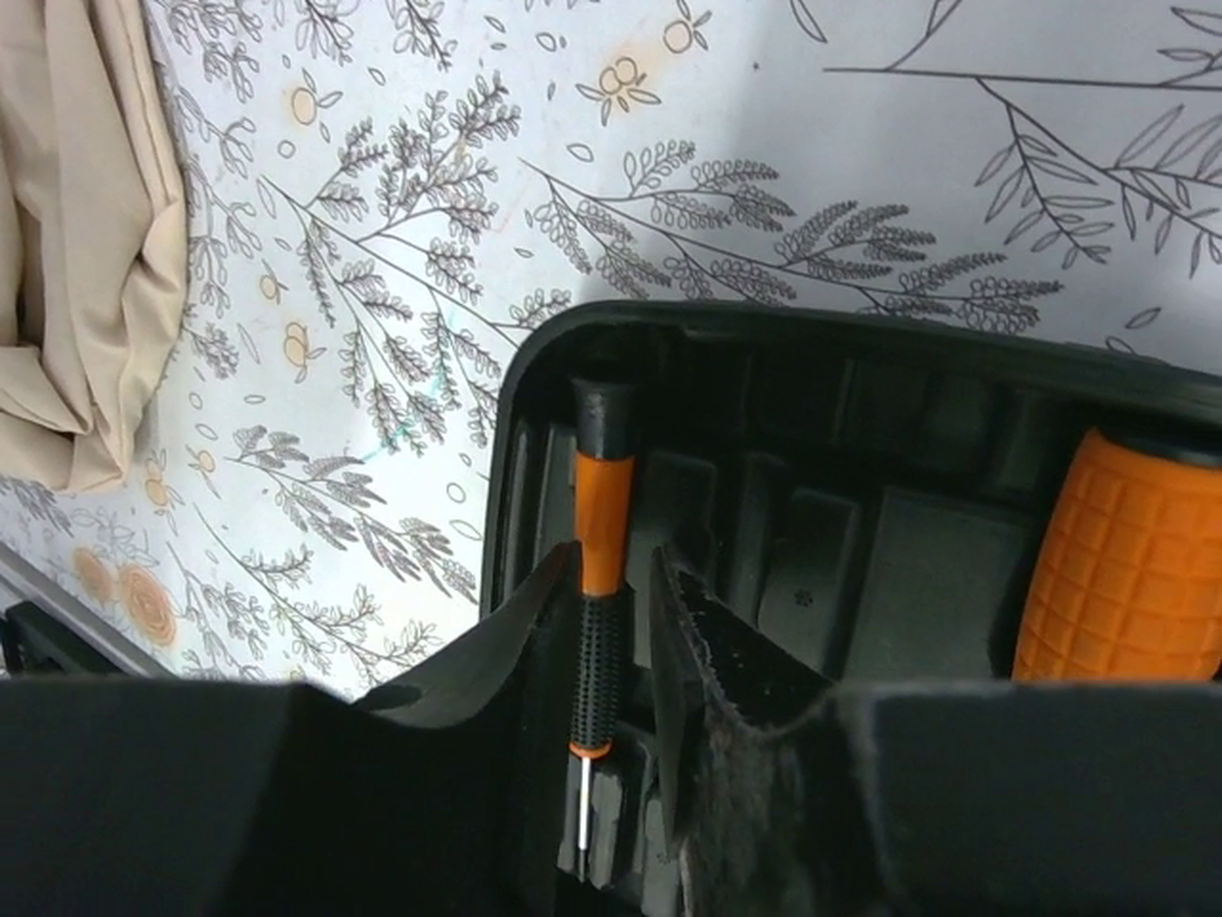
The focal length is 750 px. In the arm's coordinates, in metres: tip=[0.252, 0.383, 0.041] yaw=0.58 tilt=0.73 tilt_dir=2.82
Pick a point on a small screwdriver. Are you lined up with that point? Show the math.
Small screwdriver: at (604, 459)
Spot straight below the gripper: (625, 551)
Offset right in the image ≈ -0.003 m
Offset up in the image ≈ 0.020 m
Image right, in the arm's axes = (cos(yaw), sin(yaw)) = (cos(0.58), sin(0.58)) = (0.836, 0.548)
Image up, in the arm's axes = (-sin(yaw), cos(yaw)) = (-0.548, 0.836)
Move = offset right × image right + offset up × image up = -0.003 × (0.836, 0.548) + 0.020 × (-0.548, 0.836) = (-0.013, 0.015) m
Goal = tip + move = (0.252, 0.383) + (-0.013, 0.015) = (0.239, 0.398) m
Distance to move = √((-0.013)² + 0.015²) = 0.01985 m
Lined up (within 0.02 m)? 0.01985 < 0.02, so yes
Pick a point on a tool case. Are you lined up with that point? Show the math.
Tool case: at (854, 472)
Spot straight below the gripper: (625, 551)
Offset right in the image ≈ 0.041 m
Offset up in the image ≈ 0.019 m
Image right, in the arm's axes = (cos(yaw), sin(yaw)) = (cos(0.58), sin(0.58)) = (0.836, 0.548)
Image up, in the arm's axes = (-sin(yaw), cos(yaw)) = (-0.548, 0.836)
Move = offset right × image right + offset up × image up = 0.041 × (0.836, 0.548) + 0.019 × (-0.548, 0.836) = (0.024, 0.038) m
Goal = tip + move = (0.252, 0.383) + (0.024, 0.038) = (0.276, 0.421) m
Distance to move = √(0.024² + 0.038²) = 0.045 m
Lined up (within 0.02 m)? 0.045 ≥ 0.02, so no
